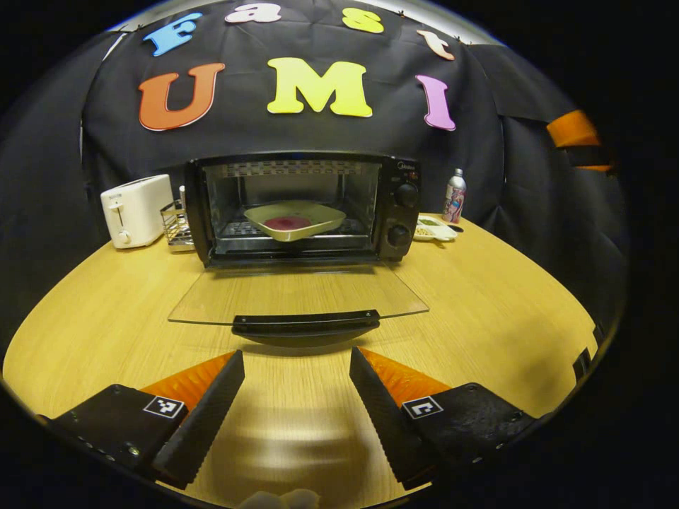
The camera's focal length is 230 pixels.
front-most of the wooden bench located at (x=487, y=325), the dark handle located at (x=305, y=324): The dark handle.
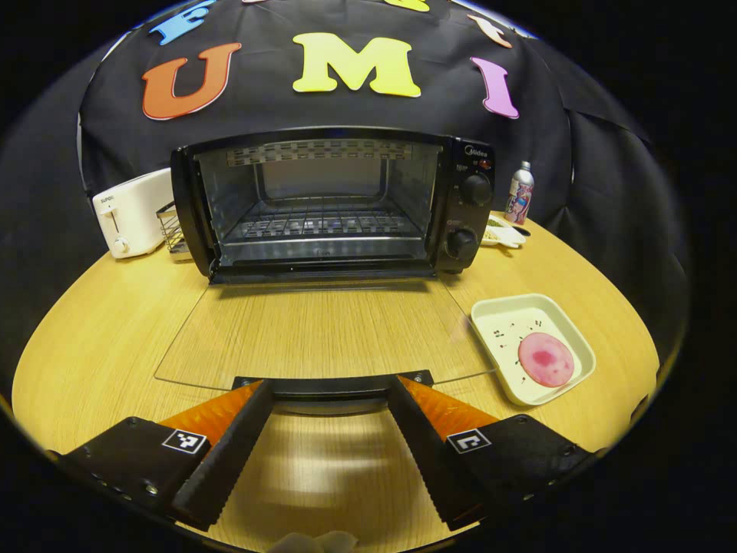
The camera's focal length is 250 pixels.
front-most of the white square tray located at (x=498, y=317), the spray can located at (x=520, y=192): The white square tray.
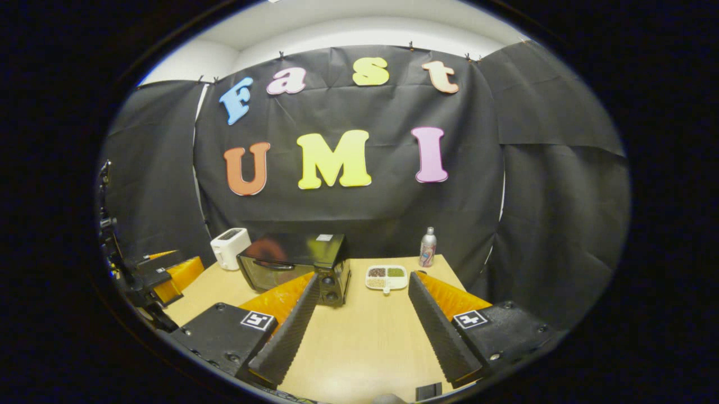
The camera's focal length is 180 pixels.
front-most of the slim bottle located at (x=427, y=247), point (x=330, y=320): Point (x=330, y=320).
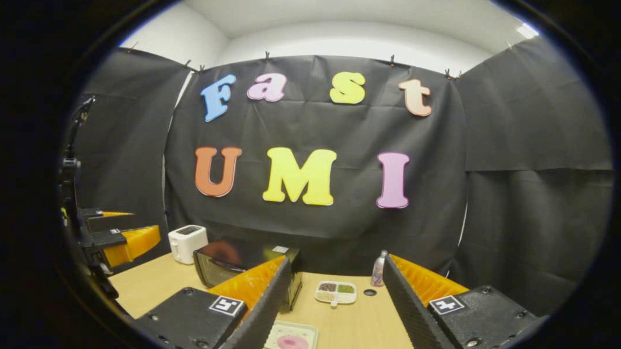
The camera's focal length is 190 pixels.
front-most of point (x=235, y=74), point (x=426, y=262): Point (x=426, y=262).
